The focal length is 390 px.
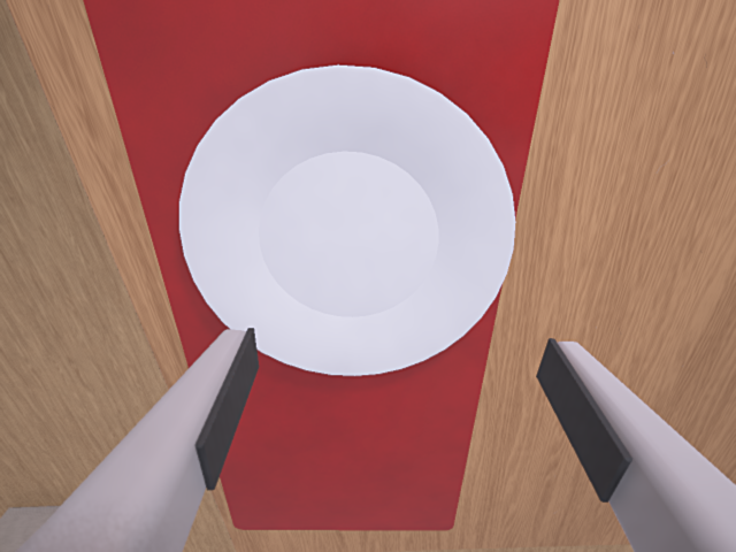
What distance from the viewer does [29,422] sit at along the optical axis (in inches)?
65.80

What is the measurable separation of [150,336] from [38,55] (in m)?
0.18

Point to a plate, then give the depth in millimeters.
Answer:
(347,220), 241 millimeters

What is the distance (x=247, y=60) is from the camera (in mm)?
203

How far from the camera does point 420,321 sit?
0.887 ft

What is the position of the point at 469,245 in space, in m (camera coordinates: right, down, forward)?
(0.063, -0.019, 0.242)

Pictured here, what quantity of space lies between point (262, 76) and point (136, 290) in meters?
0.17

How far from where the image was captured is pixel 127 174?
0.761 ft

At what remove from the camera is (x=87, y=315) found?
4.595 feet

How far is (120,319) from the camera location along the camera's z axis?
1408 millimetres

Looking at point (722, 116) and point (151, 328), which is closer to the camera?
point (722, 116)

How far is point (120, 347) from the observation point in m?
1.47

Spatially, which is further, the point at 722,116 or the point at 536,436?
the point at 536,436

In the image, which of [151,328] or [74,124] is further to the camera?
[151,328]

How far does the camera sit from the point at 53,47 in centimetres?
20.0

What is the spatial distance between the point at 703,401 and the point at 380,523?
31.9cm

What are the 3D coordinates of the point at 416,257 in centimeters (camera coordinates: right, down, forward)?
(3.2, -1.2, 25.3)

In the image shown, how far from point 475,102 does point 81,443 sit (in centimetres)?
219.1
